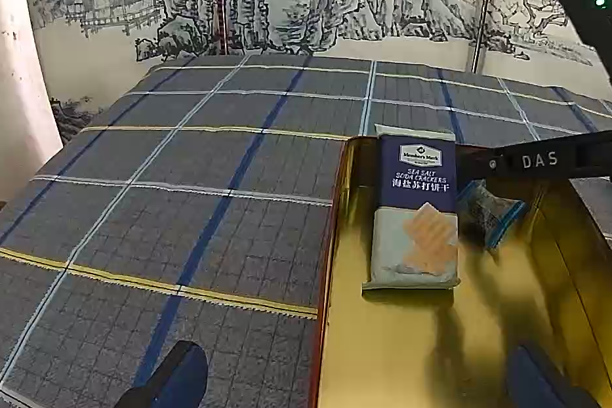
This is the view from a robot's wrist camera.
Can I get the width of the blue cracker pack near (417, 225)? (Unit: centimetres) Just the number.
5.3
